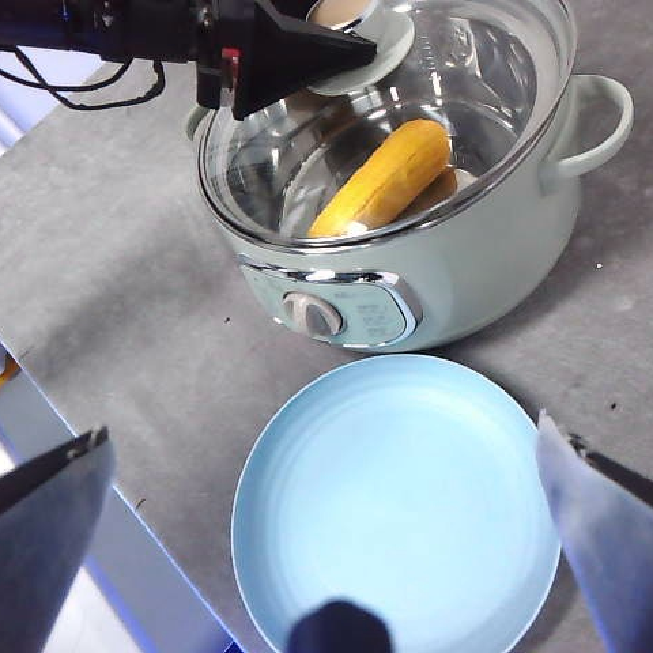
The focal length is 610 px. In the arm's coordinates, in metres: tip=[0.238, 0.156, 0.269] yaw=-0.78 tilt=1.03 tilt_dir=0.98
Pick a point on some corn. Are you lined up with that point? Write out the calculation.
Corn: at (387, 178)
Where the gripper would land if lowered straight down: (463, 642)
Offset right in the image ≈ -0.009 m
Offset up in the image ≈ 0.272 m
Image right, in the arm's axes = (cos(yaw), sin(yaw)) = (cos(-0.78), sin(-0.78)) = (0.711, -0.703)
Image up, in the arm's axes = (-sin(yaw), cos(yaw)) = (0.703, 0.711)
Move = offset right * image right + offset up * image up = -0.009 * (0.711, -0.703) + 0.272 * (0.703, 0.711) = (0.185, 0.200) m
New position = tip + move = (0.238, 0.156) + (0.185, 0.200) = (0.423, 0.356) m
Distance to move = sqrt(0.185^2 + 0.200^2) = 0.272 m
Lined up (within 0.02 m)? 0.272 >= 0.02, so no
